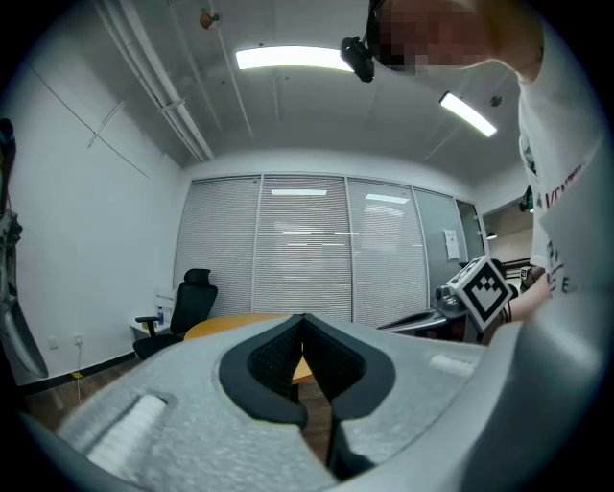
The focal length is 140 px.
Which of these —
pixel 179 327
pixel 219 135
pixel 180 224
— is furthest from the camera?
pixel 219 135

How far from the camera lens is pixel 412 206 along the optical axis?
1835 mm

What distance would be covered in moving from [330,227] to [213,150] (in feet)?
7.22

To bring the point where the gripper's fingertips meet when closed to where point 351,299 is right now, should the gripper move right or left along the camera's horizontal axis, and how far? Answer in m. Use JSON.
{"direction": "right", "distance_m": 0.525}

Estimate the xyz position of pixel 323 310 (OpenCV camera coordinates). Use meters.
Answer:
(0.210, 0.739, 1.511)

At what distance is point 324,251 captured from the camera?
1.64m

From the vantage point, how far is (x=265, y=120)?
1974 millimetres

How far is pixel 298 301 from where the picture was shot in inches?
59.86

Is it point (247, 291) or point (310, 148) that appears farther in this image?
point (310, 148)

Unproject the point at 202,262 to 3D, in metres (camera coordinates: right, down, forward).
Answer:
(-1.246, 0.229, 1.553)

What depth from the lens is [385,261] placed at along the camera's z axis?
1.65m

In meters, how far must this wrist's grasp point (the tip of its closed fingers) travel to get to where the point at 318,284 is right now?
1.52

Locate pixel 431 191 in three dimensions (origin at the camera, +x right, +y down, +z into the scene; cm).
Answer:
(214.4, -89.1, 191.5)

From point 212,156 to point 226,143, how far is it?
0.32m

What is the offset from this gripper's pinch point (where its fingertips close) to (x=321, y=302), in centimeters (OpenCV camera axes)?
(18.1, 58.9, 141.9)

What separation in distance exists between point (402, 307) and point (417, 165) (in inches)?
93.53

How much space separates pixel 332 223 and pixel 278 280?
2.985ft

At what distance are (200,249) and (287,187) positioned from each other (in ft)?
4.45

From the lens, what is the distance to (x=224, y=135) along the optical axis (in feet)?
6.26

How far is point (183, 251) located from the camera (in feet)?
5.14

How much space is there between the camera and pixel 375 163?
194.0cm

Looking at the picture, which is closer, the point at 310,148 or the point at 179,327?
the point at 179,327

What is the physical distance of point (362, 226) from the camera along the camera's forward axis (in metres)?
1.72

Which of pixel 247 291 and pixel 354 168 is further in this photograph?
pixel 354 168

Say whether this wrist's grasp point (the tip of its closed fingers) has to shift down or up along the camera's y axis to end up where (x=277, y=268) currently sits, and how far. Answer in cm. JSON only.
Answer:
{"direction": "down", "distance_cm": 21.8}

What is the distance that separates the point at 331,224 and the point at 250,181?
47.69 inches

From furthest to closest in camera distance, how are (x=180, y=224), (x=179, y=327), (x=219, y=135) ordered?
(x=219, y=135), (x=180, y=224), (x=179, y=327)
